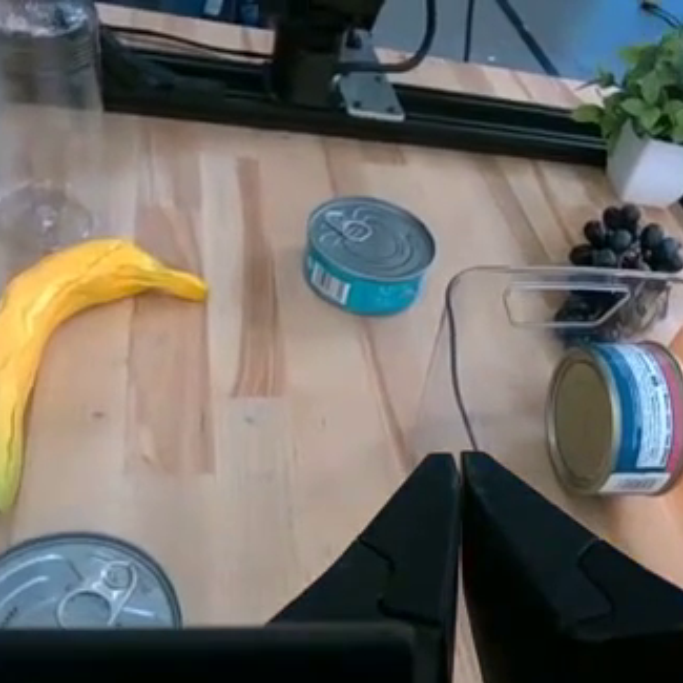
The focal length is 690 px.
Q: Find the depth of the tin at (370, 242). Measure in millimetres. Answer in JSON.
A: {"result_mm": 447}
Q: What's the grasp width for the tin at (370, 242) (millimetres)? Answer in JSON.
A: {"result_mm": 83}
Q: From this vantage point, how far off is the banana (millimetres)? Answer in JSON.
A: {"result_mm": 374}
